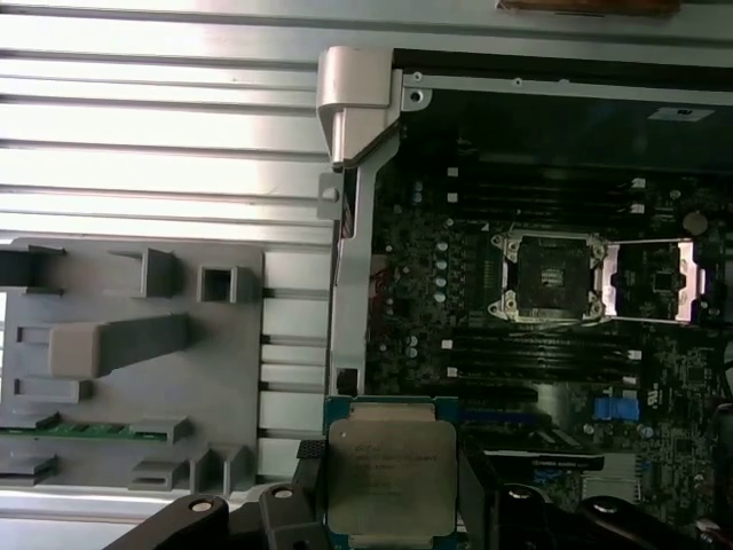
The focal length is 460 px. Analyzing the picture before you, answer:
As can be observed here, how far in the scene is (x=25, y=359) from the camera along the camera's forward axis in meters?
0.38

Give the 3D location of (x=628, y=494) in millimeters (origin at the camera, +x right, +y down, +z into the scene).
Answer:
(213, 174, 364)

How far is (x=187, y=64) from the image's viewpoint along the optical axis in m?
0.40

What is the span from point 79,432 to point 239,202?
22.8 cm

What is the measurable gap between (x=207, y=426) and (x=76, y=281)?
0.550ft

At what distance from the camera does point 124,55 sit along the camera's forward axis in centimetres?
39.9

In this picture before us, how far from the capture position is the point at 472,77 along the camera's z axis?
223mm

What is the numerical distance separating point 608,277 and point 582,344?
0.06 metres

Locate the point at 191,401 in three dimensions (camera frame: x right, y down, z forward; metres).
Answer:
(-0.146, 0.103, 0.382)

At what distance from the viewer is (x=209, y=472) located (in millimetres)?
359

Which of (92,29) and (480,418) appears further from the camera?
(92,29)

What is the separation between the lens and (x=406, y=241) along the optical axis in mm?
371

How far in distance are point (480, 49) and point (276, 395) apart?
0.35 metres

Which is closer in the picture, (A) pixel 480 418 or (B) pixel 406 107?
(B) pixel 406 107

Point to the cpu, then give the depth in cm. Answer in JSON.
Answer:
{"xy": [392, 474], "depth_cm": 15.0}

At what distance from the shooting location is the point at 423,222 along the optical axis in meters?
0.37

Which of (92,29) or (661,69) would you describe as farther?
(92,29)

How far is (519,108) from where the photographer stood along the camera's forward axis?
24.6cm
